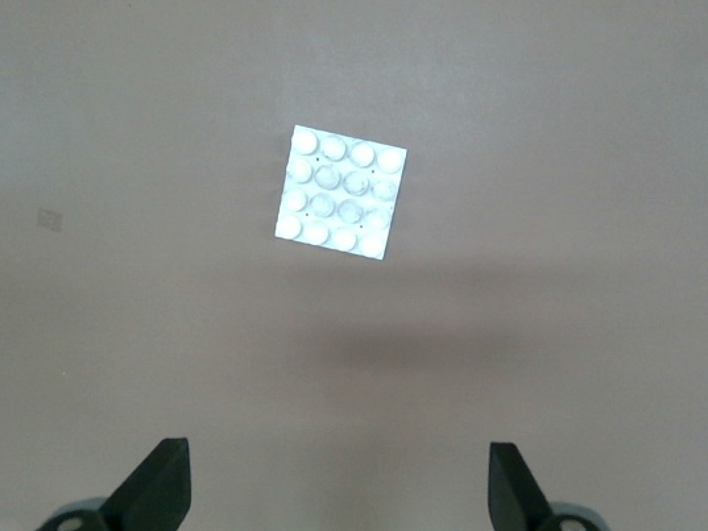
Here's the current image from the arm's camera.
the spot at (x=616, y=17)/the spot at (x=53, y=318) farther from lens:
spot at (x=53, y=318)
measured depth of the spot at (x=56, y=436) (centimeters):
67.0
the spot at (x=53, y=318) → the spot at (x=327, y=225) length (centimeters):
36.0
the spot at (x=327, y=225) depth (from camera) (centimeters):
58.8
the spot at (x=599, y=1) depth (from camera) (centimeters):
52.2
